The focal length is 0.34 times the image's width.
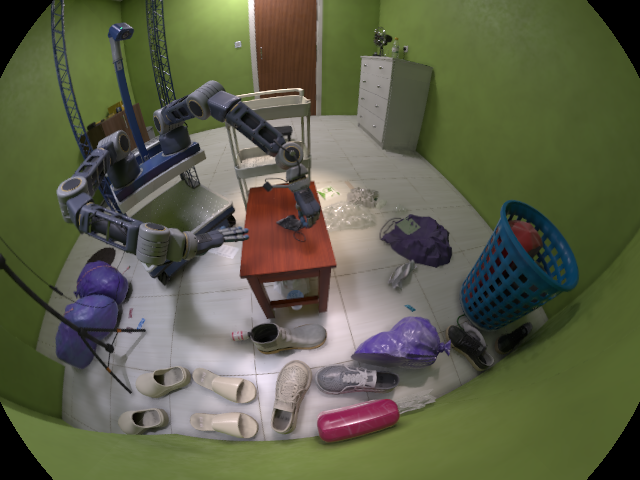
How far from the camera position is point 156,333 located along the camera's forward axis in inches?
29.54

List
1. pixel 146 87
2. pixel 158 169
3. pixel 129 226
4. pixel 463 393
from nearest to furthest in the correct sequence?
pixel 129 226, pixel 463 393, pixel 158 169, pixel 146 87

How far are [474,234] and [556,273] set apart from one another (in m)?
0.710

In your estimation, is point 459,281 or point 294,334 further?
point 459,281

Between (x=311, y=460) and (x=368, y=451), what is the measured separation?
11.8 cm

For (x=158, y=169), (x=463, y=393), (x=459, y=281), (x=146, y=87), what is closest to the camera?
(x=463, y=393)

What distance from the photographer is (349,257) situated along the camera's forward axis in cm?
108.7

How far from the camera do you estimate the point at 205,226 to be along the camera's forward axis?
1.005 metres

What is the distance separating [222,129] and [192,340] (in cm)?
282.8

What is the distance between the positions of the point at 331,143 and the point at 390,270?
5.138 ft

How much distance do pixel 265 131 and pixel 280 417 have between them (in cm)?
90.0

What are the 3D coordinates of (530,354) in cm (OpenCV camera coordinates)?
(68.8, 37.4, 39.0)

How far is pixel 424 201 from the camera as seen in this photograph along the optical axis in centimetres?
143.3

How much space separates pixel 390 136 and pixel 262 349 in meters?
2.094

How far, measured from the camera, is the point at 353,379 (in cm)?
62.2

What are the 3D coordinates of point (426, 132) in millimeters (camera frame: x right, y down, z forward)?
(1072, -1082, 1808)

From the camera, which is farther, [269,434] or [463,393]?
[269,434]

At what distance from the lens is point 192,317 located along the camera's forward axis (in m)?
0.832

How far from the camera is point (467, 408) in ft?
0.993

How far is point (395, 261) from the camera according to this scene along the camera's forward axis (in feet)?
3.511

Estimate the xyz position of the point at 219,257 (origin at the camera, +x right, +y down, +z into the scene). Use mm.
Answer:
(-539, 94, 1072)

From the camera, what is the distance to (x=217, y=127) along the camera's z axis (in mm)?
2638

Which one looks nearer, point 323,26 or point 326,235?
point 326,235
